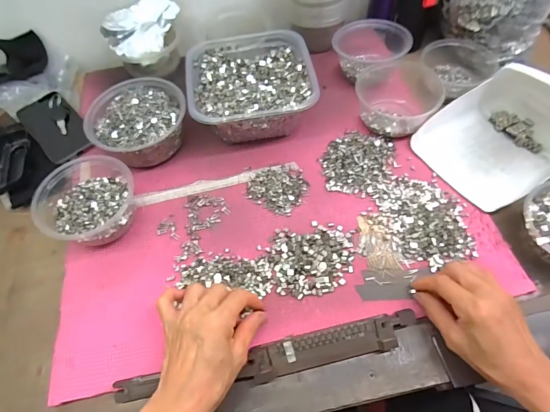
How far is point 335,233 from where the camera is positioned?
0.425 metres

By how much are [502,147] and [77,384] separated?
0.602 m

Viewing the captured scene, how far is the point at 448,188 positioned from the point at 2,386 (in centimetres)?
56.7

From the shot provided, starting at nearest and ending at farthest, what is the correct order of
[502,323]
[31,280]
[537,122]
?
[502,323] → [31,280] → [537,122]

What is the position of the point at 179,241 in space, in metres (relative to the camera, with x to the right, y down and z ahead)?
(-0.120, 0.045, 0.439)

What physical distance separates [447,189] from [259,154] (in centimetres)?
25.8

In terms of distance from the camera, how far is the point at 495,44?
1.764 feet

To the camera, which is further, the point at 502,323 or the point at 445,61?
the point at 445,61

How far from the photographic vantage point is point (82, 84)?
618 millimetres

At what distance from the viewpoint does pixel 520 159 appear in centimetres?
47.8

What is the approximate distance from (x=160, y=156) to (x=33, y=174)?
198mm

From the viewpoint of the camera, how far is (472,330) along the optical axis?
31.3 centimetres

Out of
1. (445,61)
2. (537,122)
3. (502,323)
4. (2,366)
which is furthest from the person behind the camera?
(445,61)

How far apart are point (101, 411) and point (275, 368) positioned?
0.184 m

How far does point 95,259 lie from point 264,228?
0.698 feet

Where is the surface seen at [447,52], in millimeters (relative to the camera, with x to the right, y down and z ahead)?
(288, -257, 586)

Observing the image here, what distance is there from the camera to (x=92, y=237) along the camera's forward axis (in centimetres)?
40.8

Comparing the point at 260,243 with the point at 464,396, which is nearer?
the point at 260,243

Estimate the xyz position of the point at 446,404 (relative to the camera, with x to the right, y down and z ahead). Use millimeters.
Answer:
(250, 289, 510)

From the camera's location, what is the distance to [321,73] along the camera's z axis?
578mm

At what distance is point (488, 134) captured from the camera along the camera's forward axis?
1.670 feet

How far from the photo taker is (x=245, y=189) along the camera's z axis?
1.551ft

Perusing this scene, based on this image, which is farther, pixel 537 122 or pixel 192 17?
pixel 192 17
